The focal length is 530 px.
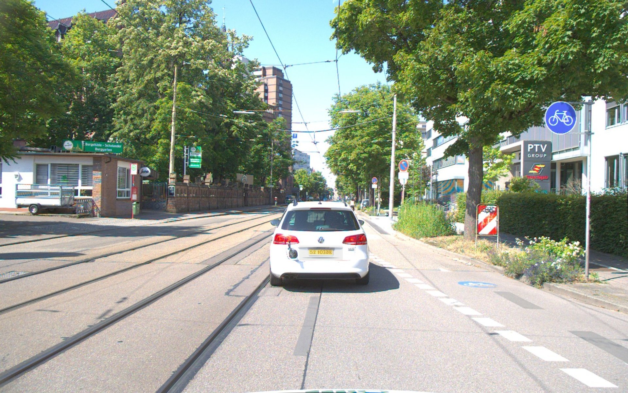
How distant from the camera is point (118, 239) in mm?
18088

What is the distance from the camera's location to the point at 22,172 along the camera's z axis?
1189 inches

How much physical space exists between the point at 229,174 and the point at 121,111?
1781cm

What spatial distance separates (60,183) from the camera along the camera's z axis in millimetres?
30468

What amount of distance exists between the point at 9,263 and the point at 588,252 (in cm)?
1502

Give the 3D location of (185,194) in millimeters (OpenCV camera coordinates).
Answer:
(-10848, 71, 43000)

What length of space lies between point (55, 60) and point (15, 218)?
10.3 metres

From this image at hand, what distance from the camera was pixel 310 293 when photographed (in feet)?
28.0

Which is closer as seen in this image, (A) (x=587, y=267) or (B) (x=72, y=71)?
(A) (x=587, y=267)

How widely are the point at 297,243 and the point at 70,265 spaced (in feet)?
20.2

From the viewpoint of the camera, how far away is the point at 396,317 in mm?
7037

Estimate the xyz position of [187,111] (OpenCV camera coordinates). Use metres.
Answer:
(-10.96, -6.48, 44.05)

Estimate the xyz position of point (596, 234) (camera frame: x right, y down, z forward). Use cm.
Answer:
(816, 115, 1556)

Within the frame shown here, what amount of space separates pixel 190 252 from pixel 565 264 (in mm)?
9271

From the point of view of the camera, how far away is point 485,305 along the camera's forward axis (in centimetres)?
791

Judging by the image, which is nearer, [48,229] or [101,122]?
[48,229]

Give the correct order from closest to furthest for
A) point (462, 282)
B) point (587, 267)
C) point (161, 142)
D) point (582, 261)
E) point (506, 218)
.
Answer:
point (462, 282) → point (587, 267) → point (582, 261) → point (506, 218) → point (161, 142)

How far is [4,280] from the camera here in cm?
941

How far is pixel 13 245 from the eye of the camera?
15.9m

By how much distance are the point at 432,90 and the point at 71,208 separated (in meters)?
21.8

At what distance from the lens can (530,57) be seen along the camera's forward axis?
36.5 ft

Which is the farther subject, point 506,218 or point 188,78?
point 188,78

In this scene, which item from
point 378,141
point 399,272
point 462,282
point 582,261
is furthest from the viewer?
point 378,141
